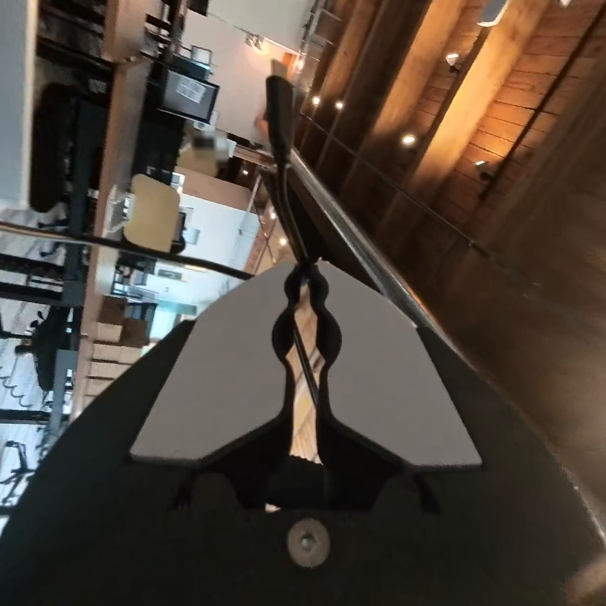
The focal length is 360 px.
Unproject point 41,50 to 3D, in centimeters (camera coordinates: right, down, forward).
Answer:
(-101.1, -98.4, 137.8)

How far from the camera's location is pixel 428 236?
3636 millimetres

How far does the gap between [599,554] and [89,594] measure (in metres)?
0.07

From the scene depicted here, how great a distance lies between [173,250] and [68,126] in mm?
1281

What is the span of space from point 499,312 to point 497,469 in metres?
3.09

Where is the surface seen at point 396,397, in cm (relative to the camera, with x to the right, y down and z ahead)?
(2.0, 1.9, 7.8)

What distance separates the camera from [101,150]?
1410 mm

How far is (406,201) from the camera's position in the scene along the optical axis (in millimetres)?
3620

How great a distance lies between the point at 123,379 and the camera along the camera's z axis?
79 mm

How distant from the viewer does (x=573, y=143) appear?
2.21m

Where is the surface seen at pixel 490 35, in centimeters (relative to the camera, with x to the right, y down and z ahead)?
(153.0, -218.8, 285.3)

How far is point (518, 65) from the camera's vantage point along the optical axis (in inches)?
117.77

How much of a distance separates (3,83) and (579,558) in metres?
0.31

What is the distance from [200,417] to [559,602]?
0.06 meters

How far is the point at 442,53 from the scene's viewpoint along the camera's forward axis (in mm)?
3964

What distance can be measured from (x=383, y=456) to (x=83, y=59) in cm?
192.4

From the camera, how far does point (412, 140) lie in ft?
12.87

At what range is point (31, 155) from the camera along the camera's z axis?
153.8 cm
